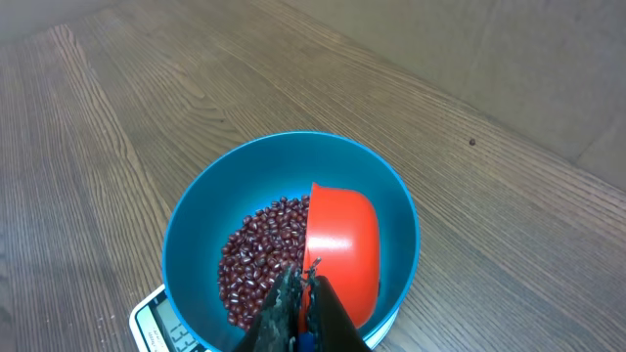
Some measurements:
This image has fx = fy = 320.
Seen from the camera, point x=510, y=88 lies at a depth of 35 cm.
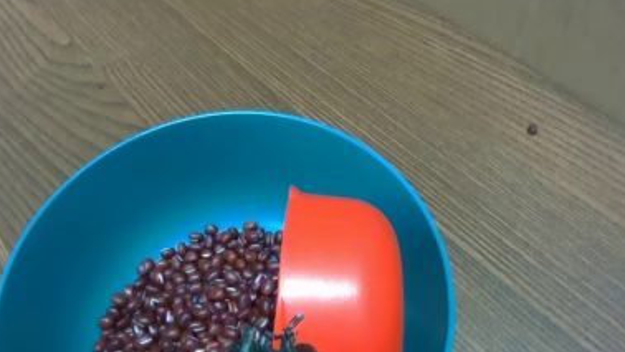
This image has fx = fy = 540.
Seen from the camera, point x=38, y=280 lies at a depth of 21 cm.
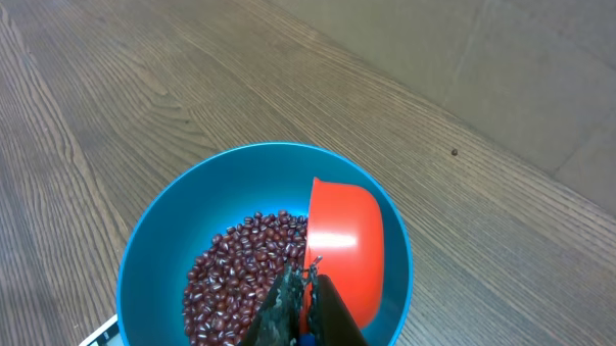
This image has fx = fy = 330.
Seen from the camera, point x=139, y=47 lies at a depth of 52 cm.
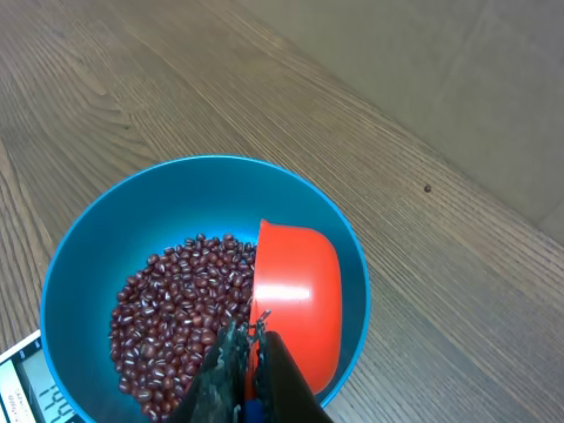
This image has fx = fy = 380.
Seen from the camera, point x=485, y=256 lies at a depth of 35 cm.
